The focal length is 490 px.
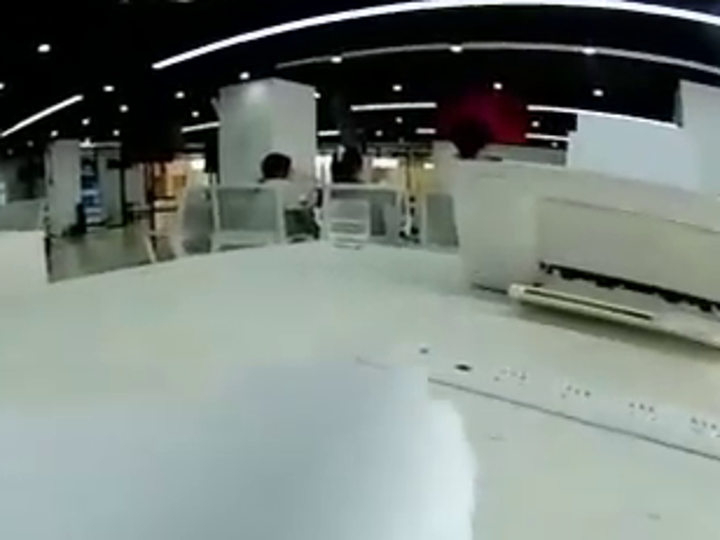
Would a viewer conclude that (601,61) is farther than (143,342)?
Yes

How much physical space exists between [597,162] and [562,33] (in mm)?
4429

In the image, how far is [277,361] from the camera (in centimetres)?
29.1

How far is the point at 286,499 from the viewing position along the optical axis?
0.149 m

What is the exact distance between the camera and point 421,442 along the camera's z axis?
19.9 cm

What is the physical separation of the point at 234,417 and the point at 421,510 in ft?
0.326

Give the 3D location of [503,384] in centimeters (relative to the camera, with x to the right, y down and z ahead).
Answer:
(8.4, 6.2, 27.1)

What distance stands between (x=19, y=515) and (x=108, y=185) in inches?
199.74

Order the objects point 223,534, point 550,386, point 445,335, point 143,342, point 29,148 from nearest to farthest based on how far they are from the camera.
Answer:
point 223,534, point 550,386, point 143,342, point 445,335, point 29,148

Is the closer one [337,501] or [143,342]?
[337,501]

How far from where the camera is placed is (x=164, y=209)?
14.734 feet

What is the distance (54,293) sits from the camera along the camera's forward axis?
0.476 metres

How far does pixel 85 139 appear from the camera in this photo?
4.479 m

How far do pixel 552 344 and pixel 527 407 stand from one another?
135 mm

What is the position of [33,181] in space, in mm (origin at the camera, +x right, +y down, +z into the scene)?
(-3289, -1094, 4281)

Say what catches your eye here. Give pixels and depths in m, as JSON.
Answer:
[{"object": "power strip", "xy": [618, 417], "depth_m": 0.232}, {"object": "white printer", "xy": [641, 246], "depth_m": 0.475}, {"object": "flat sheets", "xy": [115, 527], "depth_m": 0.122}]

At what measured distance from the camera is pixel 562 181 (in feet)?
1.575

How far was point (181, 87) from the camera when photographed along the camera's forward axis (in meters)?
4.872
